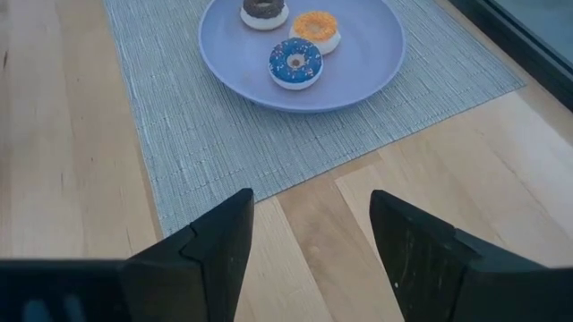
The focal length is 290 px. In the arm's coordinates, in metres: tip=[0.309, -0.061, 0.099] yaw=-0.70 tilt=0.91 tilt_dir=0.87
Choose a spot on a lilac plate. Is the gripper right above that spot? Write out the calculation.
Lilac plate: at (376, 72)
Where the gripper would land: (300, 269)
Gap right in the picture ≈ 0.076 m
Gap up in the picture ≈ 0.177 m
Picture right, in the arm's axes = (cos(yaw), sin(yaw)) = (cos(-0.70), sin(-0.70)) = (0.765, -0.644)
Picture up, in the arm's axes = (-sin(yaw), cos(yaw)) = (0.644, 0.765)
Move = gap right × picture right + gap up × picture up = 0.076 × (0.765, -0.644) + 0.177 × (0.644, 0.765) = (0.172, 0.086) m
Goal = tip + move = (0.309, -0.061) + (0.172, 0.086) = (0.481, 0.025) m
Distance to move = √(0.172² + 0.086²) = 0.192 m
Lined up (within 0.02 m)? 0.192 ≥ 0.02, so no
